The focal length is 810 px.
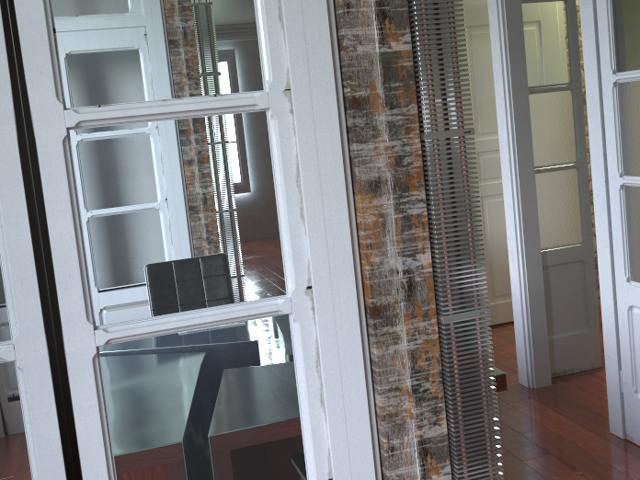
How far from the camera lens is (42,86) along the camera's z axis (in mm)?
1539

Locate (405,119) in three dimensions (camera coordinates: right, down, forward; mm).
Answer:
(182, -258, 1724)

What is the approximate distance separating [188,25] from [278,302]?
596 mm

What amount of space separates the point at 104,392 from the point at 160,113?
1.86 ft

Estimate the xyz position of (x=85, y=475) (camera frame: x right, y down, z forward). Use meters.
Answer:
(-0.46, 0.47, 1.64)

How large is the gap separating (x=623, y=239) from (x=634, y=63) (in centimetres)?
74

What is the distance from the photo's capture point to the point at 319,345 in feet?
5.70

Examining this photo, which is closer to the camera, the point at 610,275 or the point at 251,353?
the point at 251,353

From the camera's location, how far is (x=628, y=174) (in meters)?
3.37

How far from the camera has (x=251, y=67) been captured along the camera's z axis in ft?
5.45

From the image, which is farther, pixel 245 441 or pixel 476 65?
pixel 476 65

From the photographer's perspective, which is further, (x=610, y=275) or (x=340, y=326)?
(x=610, y=275)

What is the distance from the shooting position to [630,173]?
3357 mm

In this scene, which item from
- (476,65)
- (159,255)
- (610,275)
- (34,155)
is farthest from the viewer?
(476,65)

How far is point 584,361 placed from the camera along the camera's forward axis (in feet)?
15.1

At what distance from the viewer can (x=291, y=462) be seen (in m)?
1.78

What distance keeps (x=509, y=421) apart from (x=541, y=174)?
1340 millimetres

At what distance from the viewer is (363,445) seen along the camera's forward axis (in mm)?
1792

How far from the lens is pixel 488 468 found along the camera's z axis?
72.5 inches

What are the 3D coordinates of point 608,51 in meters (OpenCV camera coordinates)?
(1.20, -0.79, 3.35)

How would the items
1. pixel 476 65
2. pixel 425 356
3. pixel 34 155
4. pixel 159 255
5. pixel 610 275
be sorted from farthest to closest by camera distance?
pixel 476 65
pixel 610 275
pixel 425 356
pixel 159 255
pixel 34 155

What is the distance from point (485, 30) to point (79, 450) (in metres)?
4.55

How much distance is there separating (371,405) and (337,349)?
16 cm
